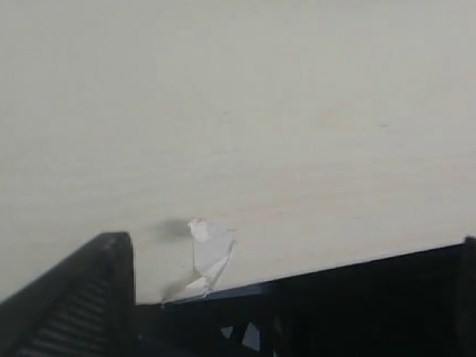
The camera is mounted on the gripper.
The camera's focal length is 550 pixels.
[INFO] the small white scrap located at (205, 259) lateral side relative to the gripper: left
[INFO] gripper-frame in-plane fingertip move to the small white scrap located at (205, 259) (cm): 4.5 to the left, 7.7 down
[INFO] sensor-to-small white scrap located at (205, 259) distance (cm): 25.9
